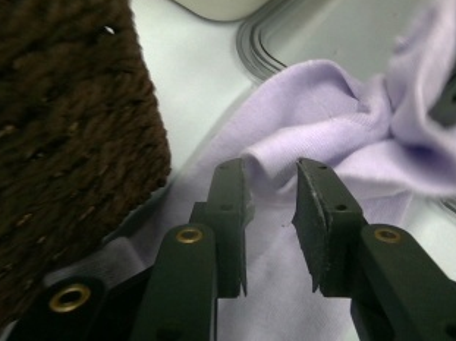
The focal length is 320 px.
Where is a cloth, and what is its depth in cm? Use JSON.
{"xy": [308, 107], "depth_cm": 12.9}
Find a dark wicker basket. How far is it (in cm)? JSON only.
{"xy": [49, 151], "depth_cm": 7.2}
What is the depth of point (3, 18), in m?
0.046
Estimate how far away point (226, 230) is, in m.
0.073
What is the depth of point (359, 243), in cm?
6.7
